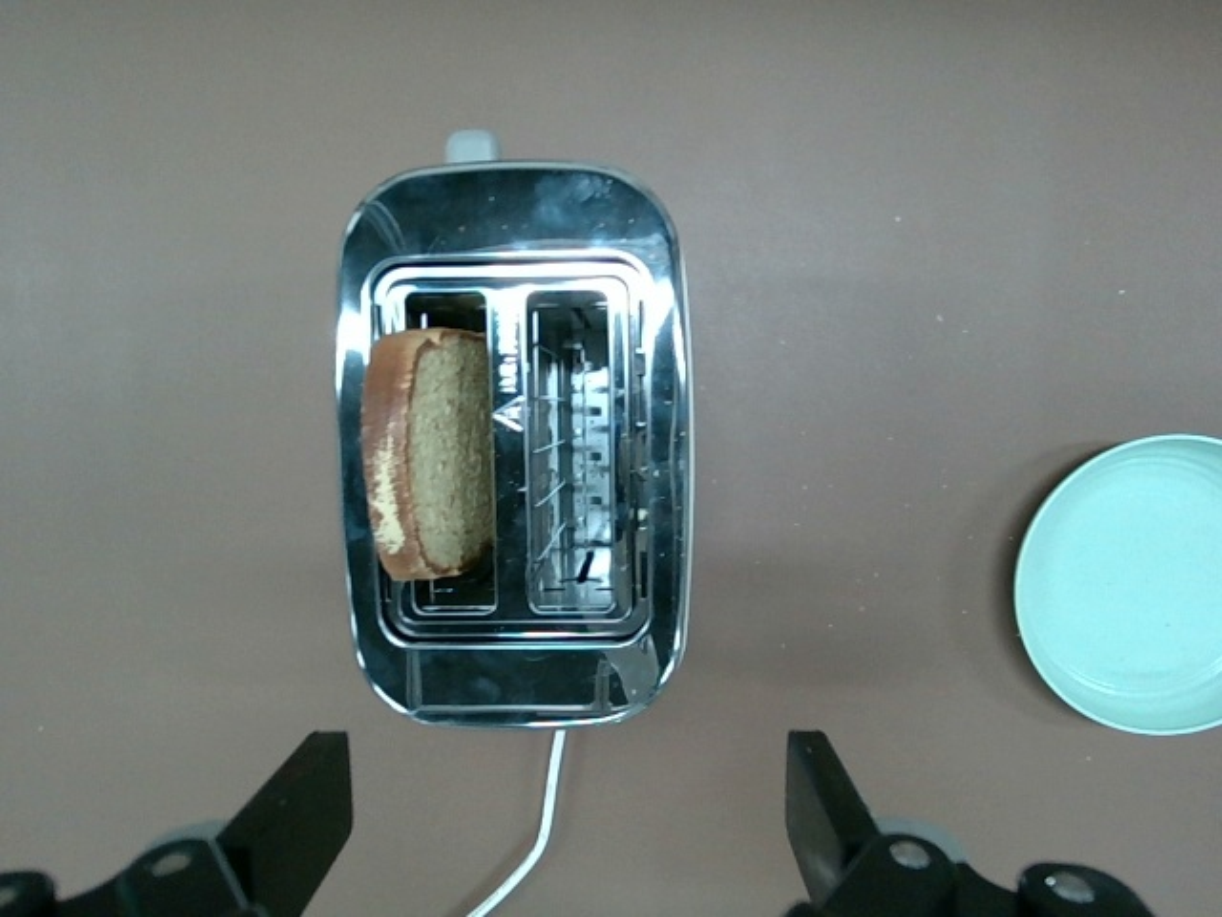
Question: In the image, going from the toaster to the blue plate at (x=1117, y=581), is the direction up or down?
A. down B. up
Answer: A.

Question: With an aperture of 12 cm, is the gripper too narrow for the toaster?
A. Yes B. No
Answer: A.

Question: vertically in the picture, does the bread slice go down or up to reach the toaster?
A. down B. up
Answer: B.

Question: Pretend the robot grabs the blue plate at (x=1117, y=581) and brings it to the bread slice. Does the gripper carry it left or right in the frame?
A. left B. right
Answer: A.

Question: Which horizontal direction in the frame leads the blue plate at (x=1117, y=581) to the toaster?
A. left B. right
Answer: A.

Question: How does the blue plate at (x=1117, y=581) compare with the toaster in distance from the camera? Select farther or closer.
A. farther B. closer
Answer: A.

Question: Select farther or closer: relative to the camera, which way must the blue plate at (x=1117, y=581) move to reach the bread slice?
A. closer B. farther
Answer: A.

